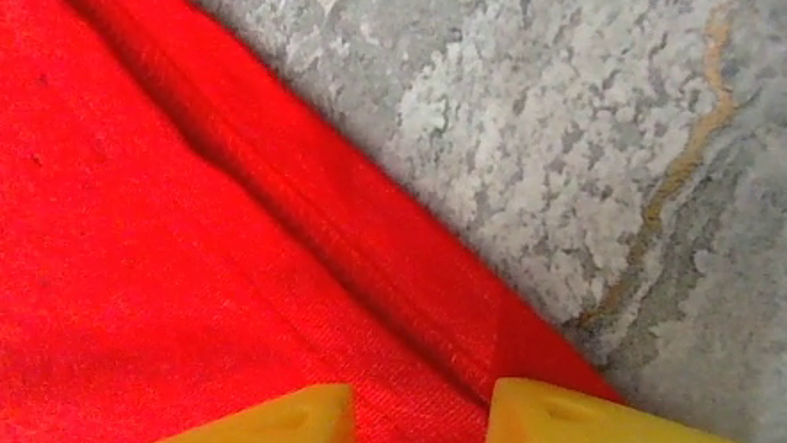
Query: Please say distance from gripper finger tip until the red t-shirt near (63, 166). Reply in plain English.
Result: Right now, the red t-shirt near (63, 166) is 3.5in from the gripper tips.
